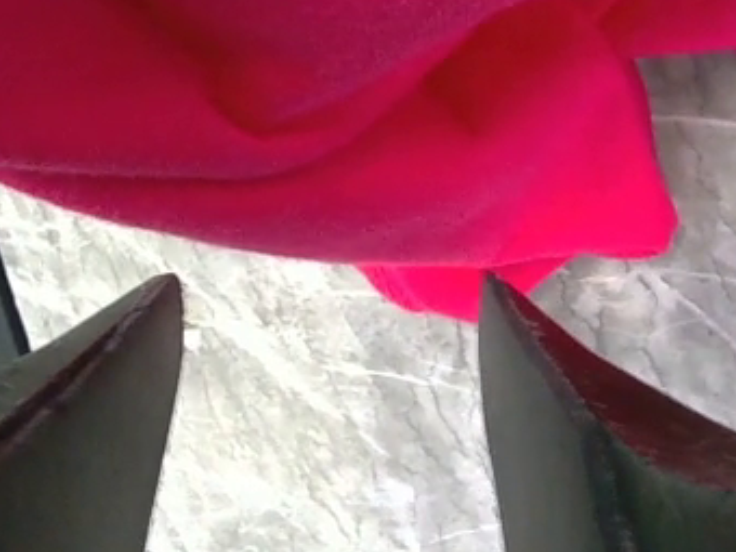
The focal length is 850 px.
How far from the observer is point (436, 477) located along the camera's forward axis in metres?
0.24

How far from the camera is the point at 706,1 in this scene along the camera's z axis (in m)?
0.14

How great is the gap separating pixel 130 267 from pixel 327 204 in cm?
16.9

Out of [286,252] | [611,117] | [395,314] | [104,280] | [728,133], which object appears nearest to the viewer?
[286,252]

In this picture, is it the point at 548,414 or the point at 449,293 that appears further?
the point at 449,293

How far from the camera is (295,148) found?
103mm

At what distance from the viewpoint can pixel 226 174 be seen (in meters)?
0.10

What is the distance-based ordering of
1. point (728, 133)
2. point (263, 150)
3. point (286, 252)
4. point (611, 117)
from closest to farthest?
point (263, 150)
point (286, 252)
point (611, 117)
point (728, 133)

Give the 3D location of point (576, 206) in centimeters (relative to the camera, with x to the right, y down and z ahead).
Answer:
(4.1, -1.4, 16.5)

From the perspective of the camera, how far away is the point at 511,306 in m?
0.13

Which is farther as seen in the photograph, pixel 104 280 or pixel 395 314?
pixel 104 280

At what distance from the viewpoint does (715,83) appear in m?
0.18

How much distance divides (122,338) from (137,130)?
0.121 feet

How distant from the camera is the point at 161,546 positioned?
0.30 m

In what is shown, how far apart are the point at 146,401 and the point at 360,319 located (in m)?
0.11

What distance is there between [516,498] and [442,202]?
0.04m

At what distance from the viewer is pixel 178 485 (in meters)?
0.29

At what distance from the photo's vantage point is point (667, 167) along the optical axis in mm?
188

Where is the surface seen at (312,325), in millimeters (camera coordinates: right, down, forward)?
(-16, 14, 243)

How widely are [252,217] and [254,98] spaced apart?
22 millimetres

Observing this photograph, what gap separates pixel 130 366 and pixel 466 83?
0.218ft

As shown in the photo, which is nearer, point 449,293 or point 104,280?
point 449,293

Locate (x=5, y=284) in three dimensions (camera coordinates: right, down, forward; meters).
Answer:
(-0.128, 0.003, 0.299)
